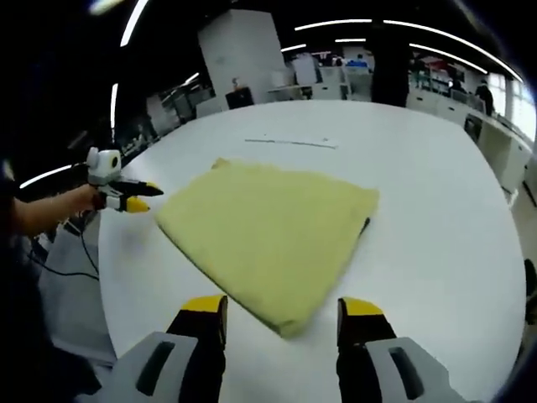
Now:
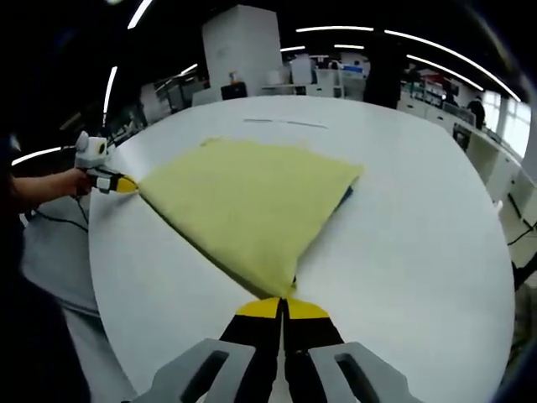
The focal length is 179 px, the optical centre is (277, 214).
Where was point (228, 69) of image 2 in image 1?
[231, 75]
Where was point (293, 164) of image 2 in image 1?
[296, 216]
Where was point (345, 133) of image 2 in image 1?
[357, 152]
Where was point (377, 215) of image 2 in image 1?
[390, 284]
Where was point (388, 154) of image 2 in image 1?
[408, 181]
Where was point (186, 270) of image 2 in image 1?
hidden
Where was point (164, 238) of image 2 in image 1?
[167, 304]
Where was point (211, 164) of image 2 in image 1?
[208, 209]
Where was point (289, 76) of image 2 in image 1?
[294, 77]
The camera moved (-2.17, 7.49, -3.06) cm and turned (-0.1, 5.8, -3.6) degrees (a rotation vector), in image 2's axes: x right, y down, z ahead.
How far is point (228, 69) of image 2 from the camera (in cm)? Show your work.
Same point in image 1: (231, 75)
Lens distortion: too large to triangulate
Depth by eye ≈ 210.8 cm
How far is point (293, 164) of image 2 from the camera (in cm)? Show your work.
Same point in image 1: (296, 216)
Lens distortion: small
Without the rotation = (296, 216) rotated by (0.1, -5.8, 3.6) degrees = (278, 216)
Disparity in y = 216 - 164 = 52 px
Pixels from centre = 216 - 214 = 2 px
Depth = (focal length × move down - pixels from centre × move ahead) / disparity = (179 × 7.49 - 2 × (-3.06)) / 52 = (1340.71 - (-6.12)) / 52 = 1346.83 / 52 = 25.9 cm
